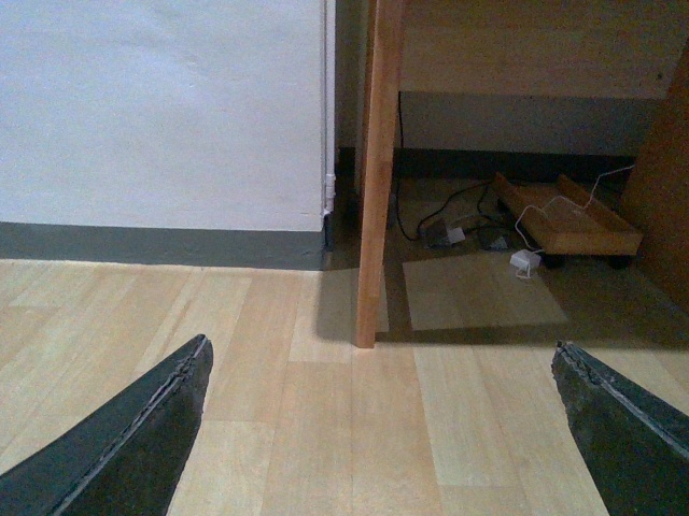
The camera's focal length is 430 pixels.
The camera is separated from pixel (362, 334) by 81.9 cm.
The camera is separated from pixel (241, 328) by 88.0 cm.
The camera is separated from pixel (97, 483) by 6.2 cm.
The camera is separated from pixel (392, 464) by 63.1 cm.
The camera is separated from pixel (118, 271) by 101.4 cm.
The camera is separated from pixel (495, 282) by 105.9 cm.
